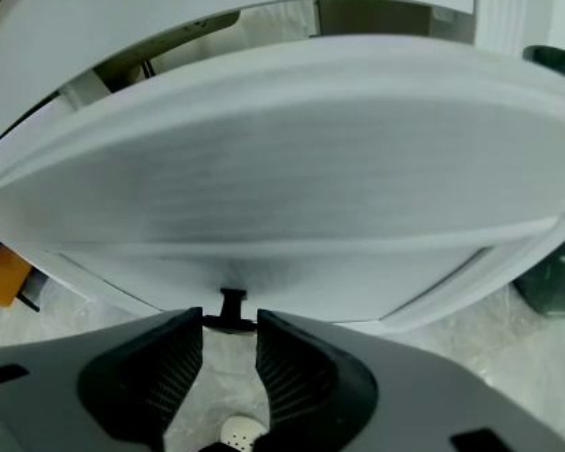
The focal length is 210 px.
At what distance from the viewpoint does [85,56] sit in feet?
0.21

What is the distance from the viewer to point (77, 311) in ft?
1.86

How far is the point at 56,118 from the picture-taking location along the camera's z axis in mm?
90

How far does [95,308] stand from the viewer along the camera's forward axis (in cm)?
58.6

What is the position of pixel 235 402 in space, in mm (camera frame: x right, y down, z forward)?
(-99, 472, 456)

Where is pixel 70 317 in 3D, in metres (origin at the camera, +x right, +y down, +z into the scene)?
(-0.854, 0.416, 0.548)

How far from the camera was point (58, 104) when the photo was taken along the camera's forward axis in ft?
0.27

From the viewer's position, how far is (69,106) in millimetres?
87

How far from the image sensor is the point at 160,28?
2.67 inches

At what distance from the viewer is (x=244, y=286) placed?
110 mm

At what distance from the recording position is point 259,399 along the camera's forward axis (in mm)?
464
